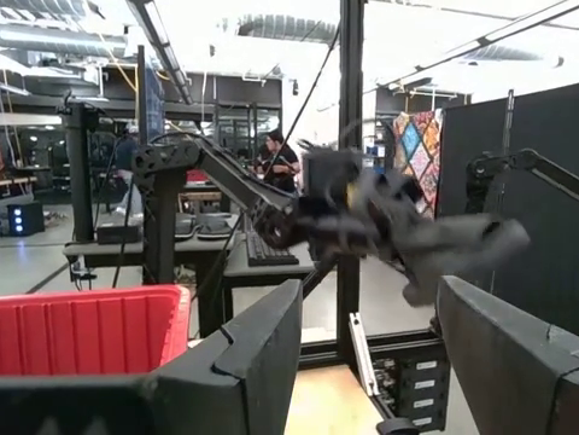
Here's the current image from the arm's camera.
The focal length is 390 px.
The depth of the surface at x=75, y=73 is 5.371 m.
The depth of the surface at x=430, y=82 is 5.123 m.
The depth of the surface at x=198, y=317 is 1.118 m.
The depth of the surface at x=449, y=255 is 0.433 m.
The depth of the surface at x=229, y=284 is 1.163 m.
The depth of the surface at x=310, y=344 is 0.793 m.
